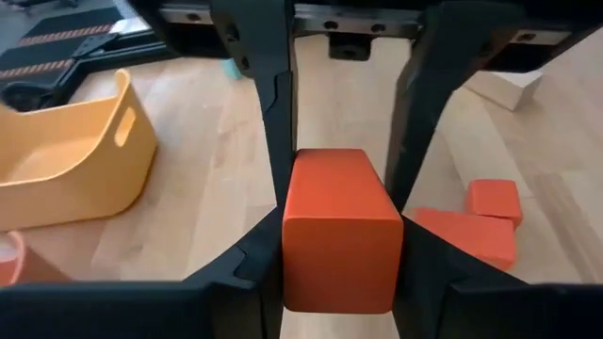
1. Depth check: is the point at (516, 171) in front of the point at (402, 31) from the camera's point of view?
no
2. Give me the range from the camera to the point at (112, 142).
25.8 centimetres
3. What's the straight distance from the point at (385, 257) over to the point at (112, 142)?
26.2 centimetres
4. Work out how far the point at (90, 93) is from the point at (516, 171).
54.1 centimetres
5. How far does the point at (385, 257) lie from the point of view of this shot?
7.7 centimetres
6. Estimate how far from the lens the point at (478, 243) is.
19.3 centimetres
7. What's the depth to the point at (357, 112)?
32.7 centimetres
